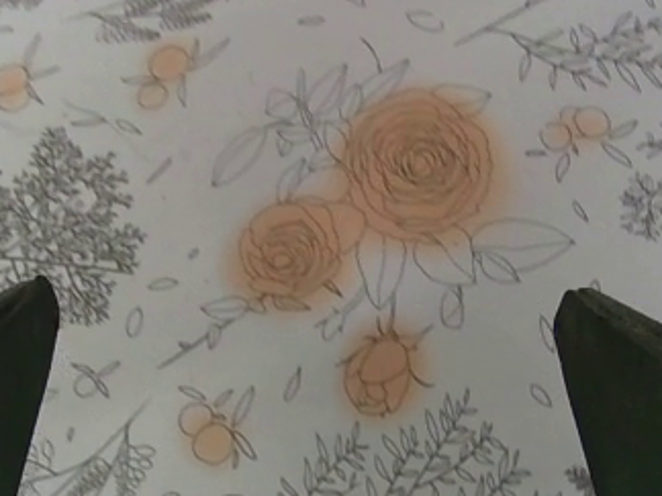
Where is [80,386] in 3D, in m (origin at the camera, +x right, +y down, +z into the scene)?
(-0.064, 0.036, 0.207)

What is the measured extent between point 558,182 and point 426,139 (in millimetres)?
37

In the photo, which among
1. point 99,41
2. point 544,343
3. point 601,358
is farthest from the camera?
point 99,41

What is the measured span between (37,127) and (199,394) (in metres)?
0.091

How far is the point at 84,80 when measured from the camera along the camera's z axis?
23.0cm

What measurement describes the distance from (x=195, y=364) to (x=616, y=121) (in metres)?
0.129

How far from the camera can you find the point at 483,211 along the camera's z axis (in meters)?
0.213

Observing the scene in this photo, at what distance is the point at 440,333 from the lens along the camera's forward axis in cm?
20.5

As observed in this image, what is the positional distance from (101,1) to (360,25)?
7.9 centimetres

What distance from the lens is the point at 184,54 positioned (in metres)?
0.230

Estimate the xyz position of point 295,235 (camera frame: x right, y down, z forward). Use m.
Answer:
(-0.010, -0.003, 0.214)

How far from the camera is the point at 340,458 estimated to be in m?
0.199

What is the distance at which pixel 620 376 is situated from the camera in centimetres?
12.2

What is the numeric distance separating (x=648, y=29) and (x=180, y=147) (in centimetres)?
13.5

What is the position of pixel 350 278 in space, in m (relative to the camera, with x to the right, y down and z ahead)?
(0.005, 0.008, 0.210)

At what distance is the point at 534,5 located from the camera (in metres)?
0.227

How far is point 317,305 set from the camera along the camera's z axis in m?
0.209

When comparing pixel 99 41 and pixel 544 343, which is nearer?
pixel 544 343

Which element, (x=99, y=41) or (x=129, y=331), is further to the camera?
(x=99, y=41)

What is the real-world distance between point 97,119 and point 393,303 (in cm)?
9.9

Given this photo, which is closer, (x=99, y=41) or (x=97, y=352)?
(x=97, y=352)

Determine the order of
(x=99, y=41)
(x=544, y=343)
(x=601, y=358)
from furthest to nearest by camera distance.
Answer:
(x=99, y=41)
(x=544, y=343)
(x=601, y=358)

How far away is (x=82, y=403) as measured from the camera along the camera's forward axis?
206mm
